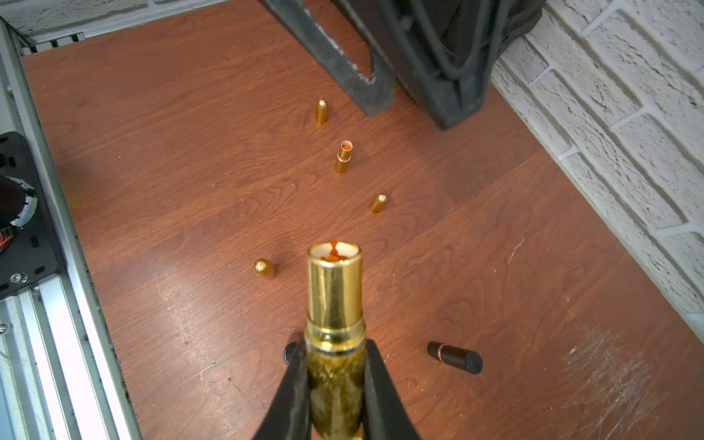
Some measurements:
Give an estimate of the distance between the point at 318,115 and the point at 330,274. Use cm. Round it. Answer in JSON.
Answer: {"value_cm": 36}
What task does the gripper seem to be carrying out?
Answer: It seems to be picking up or moving a small tube-shaped item over the table.
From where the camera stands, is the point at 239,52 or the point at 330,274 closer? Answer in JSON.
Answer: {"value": "point at 330,274"}
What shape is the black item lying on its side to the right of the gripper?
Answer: It is a short cylinder.
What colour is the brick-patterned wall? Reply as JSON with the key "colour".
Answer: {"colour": "white"}
